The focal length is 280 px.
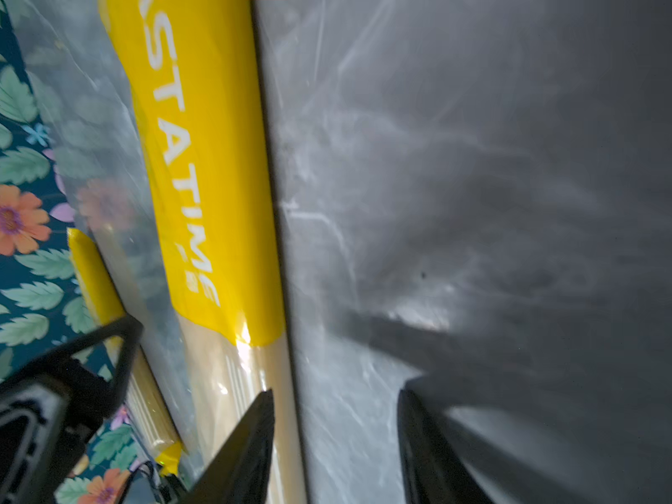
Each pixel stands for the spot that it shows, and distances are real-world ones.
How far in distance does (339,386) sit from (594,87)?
0.114 meters

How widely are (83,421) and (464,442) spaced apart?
0.250m

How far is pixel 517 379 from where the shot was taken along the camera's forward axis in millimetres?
72

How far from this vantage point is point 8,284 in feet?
1.502

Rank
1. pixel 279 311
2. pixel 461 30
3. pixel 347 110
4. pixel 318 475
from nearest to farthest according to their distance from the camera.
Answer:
pixel 461 30 → pixel 347 110 → pixel 279 311 → pixel 318 475

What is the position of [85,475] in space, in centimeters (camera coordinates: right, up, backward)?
(-47.1, -39.2, -54.0)

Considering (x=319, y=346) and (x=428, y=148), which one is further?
(x=319, y=346)

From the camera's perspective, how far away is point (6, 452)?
5.27 inches

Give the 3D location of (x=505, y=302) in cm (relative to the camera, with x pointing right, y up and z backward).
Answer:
(4.1, -1.1, -6.9)

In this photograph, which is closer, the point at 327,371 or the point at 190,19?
the point at 190,19

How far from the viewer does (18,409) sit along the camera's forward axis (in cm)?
12.9

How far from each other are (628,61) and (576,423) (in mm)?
70

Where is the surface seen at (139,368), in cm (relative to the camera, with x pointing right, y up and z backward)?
(-23.5, -13.0, -33.8)

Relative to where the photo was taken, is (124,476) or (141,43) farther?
(124,476)

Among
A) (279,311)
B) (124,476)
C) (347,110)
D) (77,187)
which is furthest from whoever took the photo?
(124,476)

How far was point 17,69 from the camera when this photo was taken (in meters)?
0.451

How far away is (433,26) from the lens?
0.208ft

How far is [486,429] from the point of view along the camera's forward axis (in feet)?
0.266

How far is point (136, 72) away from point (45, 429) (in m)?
0.155

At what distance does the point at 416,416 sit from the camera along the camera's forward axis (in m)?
0.080

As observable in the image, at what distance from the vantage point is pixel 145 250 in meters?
0.242

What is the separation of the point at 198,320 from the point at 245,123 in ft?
0.278

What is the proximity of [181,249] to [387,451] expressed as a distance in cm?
11.2
